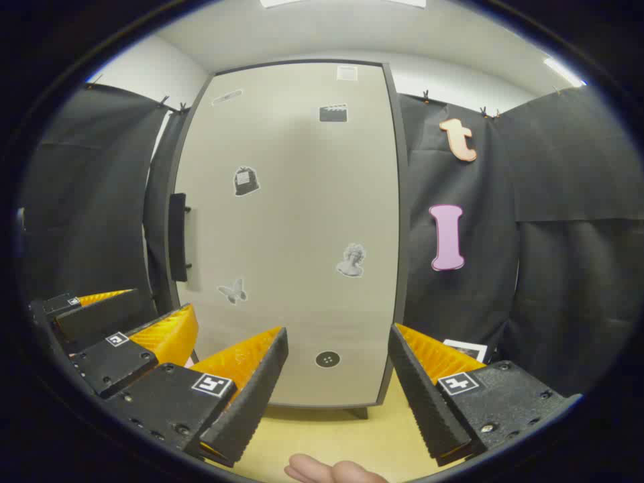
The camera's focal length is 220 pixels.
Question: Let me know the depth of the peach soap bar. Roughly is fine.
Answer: I'd need a view that shows the peach soap bar, and this one doesn't.

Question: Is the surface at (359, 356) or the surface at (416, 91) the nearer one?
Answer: the surface at (359, 356)

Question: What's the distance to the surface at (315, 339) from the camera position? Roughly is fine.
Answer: 27 cm

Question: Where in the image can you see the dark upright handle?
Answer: (178, 235)

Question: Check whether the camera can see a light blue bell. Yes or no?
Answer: no

